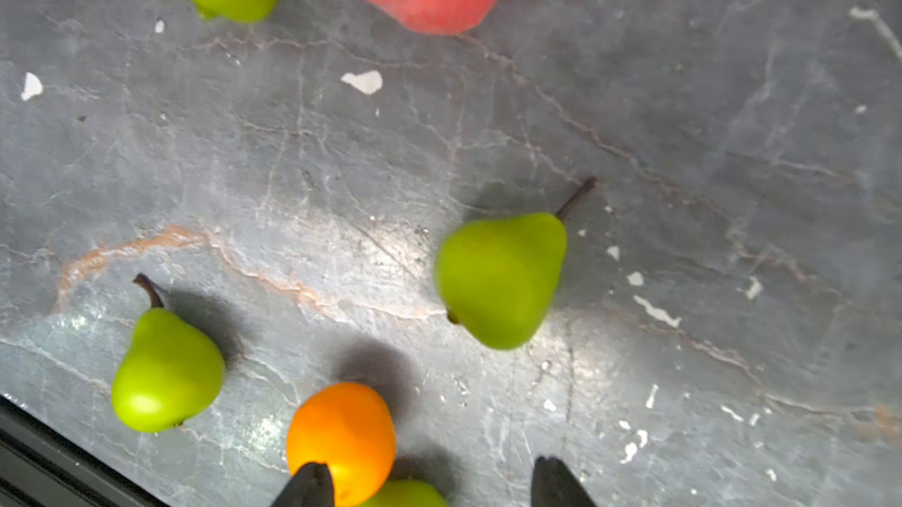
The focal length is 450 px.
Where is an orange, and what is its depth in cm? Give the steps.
Location: (344, 430)
Endpoints: (300, 406), (389, 474)
Size in pixels = √((389 − 300)² + (474 − 406)²) = 112 px
Physical size ≈ 3.2 cm
Distance from the camera = focal length × physical size ÷ size in pixels = 450 × 3.2 ÷ 112 = 12.9 cm
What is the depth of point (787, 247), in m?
0.11
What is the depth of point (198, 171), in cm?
14.3
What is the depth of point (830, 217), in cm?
10.6
